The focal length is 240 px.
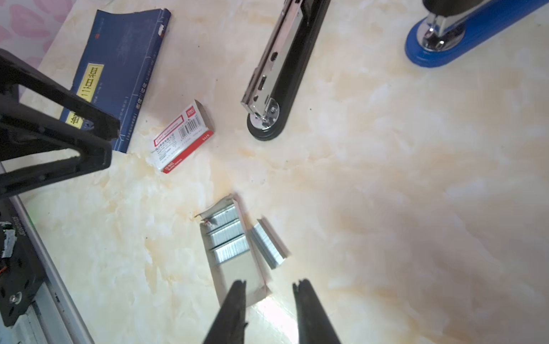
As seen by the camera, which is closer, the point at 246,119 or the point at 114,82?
the point at 246,119

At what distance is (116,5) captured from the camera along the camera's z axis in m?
0.368

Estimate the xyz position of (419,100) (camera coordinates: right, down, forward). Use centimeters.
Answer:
(10.5, -4.9, 17.3)

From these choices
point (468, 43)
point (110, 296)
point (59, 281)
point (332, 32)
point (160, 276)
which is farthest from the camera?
point (59, 281)

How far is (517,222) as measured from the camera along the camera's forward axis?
0.143 metres

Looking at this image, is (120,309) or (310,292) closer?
(310,292)

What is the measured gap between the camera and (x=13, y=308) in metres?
0.292

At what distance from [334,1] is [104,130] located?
0.221m

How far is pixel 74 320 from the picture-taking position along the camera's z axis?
265 mm

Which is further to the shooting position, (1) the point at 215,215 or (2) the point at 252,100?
(1) the point at 215,215

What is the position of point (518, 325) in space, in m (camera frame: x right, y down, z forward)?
(0.130, 0.076, 0.136)

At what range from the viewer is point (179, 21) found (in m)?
0.298

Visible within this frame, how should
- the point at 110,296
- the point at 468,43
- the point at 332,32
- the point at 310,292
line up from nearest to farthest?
1. the point at 310,292
2. the point at 468,43
3. the point at 332,32
4. the point at 110,296

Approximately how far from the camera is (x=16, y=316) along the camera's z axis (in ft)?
0.944

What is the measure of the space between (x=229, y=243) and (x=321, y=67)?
0.536 ft

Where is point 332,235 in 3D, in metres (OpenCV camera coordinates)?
(0.042, 0.042, 0.180)

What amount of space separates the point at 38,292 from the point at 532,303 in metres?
0.462

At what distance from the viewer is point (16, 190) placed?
0.390 ft

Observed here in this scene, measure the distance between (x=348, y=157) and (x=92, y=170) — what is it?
17.0 cm

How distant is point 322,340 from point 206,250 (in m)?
0.159

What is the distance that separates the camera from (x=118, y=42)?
0.321 metres

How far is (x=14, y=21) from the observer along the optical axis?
44.1 cm

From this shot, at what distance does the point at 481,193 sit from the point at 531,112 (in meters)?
0.055
